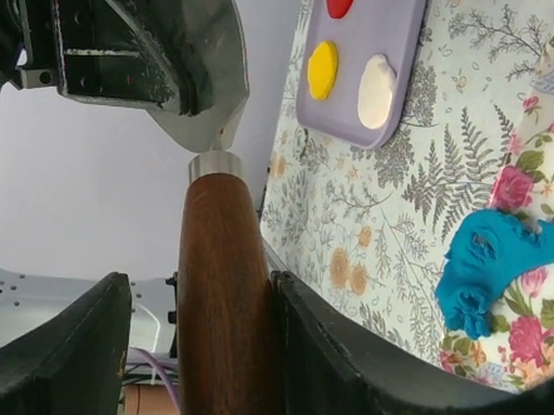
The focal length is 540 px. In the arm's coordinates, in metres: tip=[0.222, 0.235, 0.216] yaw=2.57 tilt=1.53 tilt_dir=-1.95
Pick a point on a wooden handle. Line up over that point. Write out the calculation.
Wooden handle: pixel (226, 327)
Going straight down, the gripper lands: right of the picture
Error right in the picture ≈ 0.018 m (measured in the arm's xy plane; from this camera angle, the point appears left of the landing spot)
Error up in the picture ≈ -0.018 m
Picture right, in the arm's axes = (cos(yaw), sin(yaw)) = (cos(2.57), sin(2.57)) = (-0.841, 0.541)
Picture up, in the arm's axes = (-sin(yaw), cos(yaw)) = (-0.541, -0.841)
Move = error right * picture right + error up * picture up = 0.018 * (-0.841, 0.541) + (-0.018) * (-0.541, -0.841) = (-0.005, 0.025) m
New position = tip + move = (0.222, 0.235) + (-0.005, 0.025) = (0.217, 0.260) m
Length of the move = sqrt((-0.005)^2 + 0.025^2) = 0.025 m
Lined up already (within 0.02 m)? 0.025 >= 0.02, so no
